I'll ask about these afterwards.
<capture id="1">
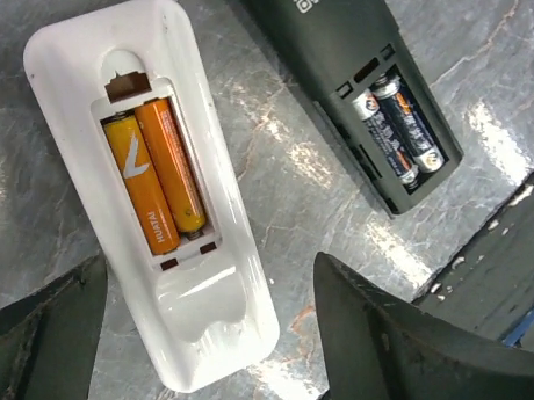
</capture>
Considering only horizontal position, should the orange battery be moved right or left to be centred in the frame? Right.
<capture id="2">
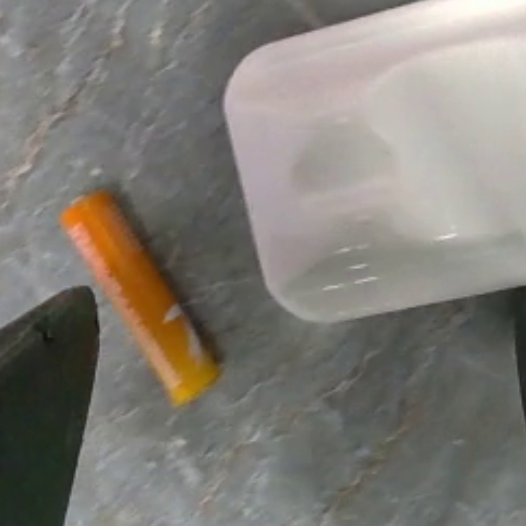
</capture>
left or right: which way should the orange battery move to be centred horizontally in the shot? Right.
